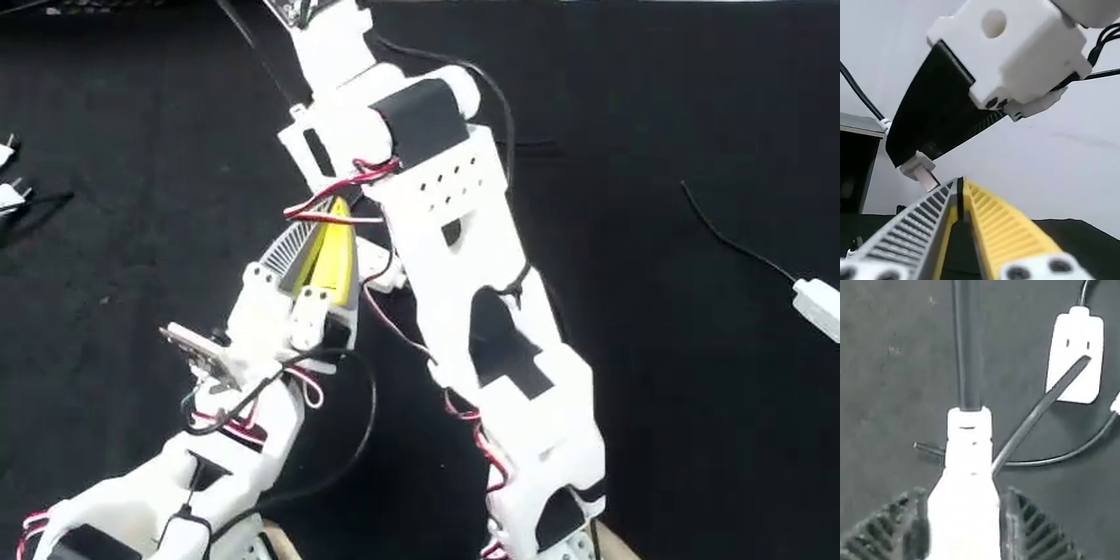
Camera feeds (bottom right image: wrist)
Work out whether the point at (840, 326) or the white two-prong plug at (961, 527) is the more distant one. The point at (840, 326).
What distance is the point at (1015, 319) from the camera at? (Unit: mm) 304 mm.
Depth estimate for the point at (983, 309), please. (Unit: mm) 305 mm.
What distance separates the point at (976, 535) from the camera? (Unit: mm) 128 mm.
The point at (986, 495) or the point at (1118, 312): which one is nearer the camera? The point at (986, 495).
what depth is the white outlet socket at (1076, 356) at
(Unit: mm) 277 mm.
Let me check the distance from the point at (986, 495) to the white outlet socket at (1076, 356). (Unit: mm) 168 mm.
